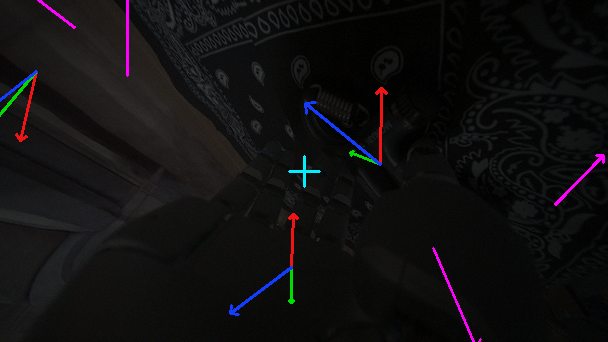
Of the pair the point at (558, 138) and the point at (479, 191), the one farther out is the point at (479, 191).
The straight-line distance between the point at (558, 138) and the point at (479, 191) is 0.040 metres.
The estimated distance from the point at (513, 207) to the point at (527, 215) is 0.007 metres.
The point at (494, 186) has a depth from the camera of 0.106 metres.
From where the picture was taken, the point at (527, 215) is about 0.106 metres away.
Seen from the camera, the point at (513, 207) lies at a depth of 0.108 metres.
